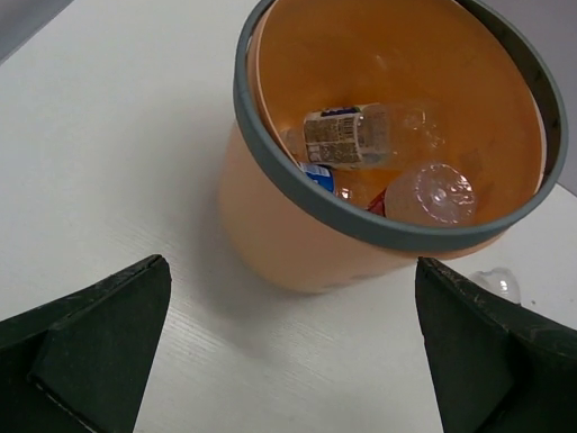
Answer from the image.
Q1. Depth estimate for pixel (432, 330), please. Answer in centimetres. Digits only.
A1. 12.6

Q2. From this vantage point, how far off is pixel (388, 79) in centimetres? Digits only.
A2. 43.2

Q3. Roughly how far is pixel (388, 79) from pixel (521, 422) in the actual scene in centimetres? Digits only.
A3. 40.1

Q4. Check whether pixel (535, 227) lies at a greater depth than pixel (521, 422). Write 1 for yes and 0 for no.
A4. 1

